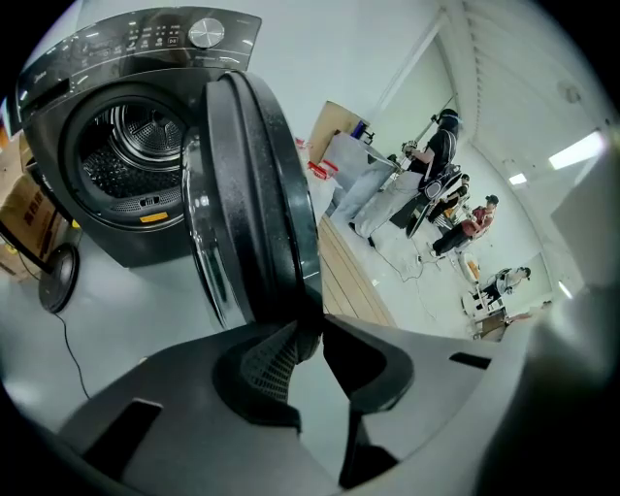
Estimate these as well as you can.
front-most of the spot at <223, 204>, the spot at <321, 142>: spot at <223, 204>
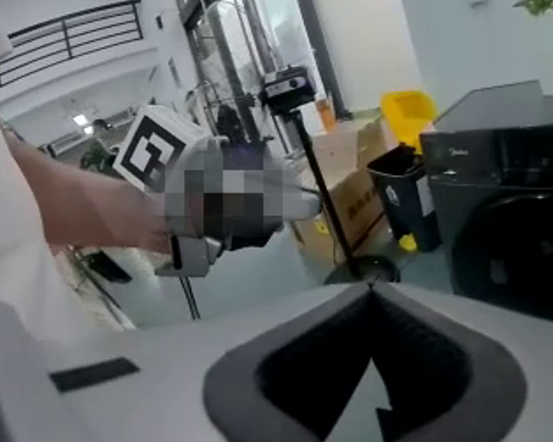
front-most of the spot at <401, 207>, the spot at <337, 148>: spot at <401, 207>
